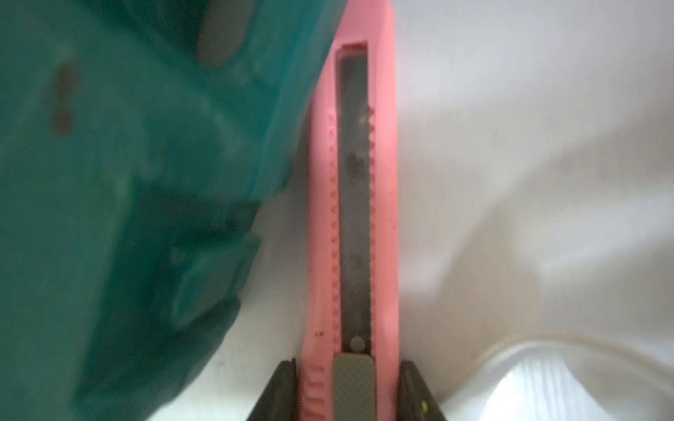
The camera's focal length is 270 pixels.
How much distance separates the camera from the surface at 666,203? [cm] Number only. 7.7
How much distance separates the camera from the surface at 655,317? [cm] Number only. 8.1
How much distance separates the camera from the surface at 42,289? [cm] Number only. 4.3
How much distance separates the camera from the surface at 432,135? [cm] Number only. 8.4
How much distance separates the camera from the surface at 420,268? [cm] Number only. 9.0
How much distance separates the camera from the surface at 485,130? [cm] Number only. 8.1
